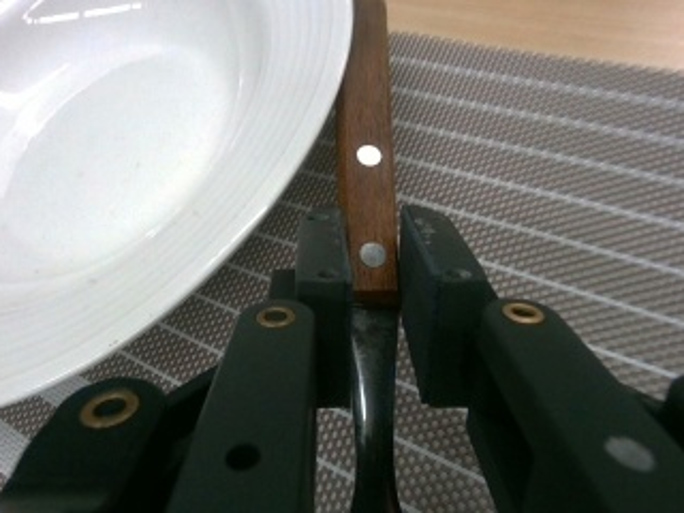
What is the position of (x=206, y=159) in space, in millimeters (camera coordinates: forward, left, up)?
(156, 46, 33)

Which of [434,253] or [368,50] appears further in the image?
[368,50]

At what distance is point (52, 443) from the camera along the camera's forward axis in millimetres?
54

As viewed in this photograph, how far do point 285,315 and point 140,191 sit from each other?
0.11 m

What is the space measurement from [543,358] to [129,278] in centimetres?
9.4

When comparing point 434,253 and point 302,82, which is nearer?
point 434,253

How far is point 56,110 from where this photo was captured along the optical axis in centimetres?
19.2

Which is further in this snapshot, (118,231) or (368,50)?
(118,231)

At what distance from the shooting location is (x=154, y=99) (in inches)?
7.02

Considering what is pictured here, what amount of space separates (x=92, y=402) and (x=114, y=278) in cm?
6.4

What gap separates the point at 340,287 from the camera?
7.8 centimetres

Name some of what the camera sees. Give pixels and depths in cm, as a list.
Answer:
- wooden handle [364, 161]: 10.5 cm
- white plate [97, 169]: 17.0 cm
- woven placemat [580, 214]: 12.6 cm

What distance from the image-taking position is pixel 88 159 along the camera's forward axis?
17.4cm

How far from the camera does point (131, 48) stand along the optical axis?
19.4cm

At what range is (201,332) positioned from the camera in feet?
0.46

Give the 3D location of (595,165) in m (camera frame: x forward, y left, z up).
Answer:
(0.131, -0.071, 0.026)

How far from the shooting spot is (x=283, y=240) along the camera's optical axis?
5.76 inches

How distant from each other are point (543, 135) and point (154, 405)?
0.422 ft
